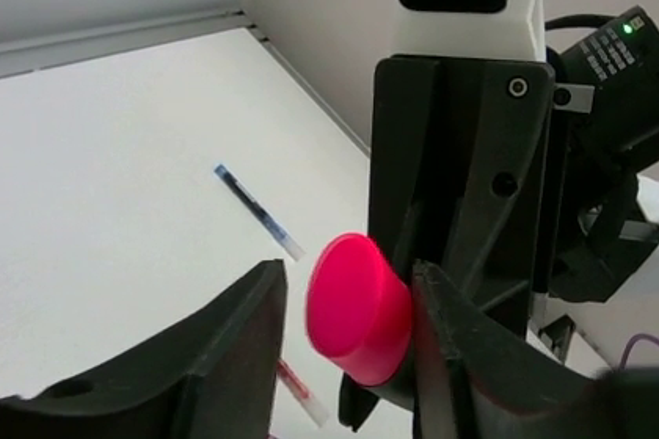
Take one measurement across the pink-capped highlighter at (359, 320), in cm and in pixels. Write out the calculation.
Physical size ≈ 3.5 cm
Endpoints: (359, 234), (359, 383)
Size in the image = 383 - 234 = 149 px
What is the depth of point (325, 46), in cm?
99.6
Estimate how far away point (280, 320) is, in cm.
14.3
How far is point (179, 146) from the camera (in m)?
0.691
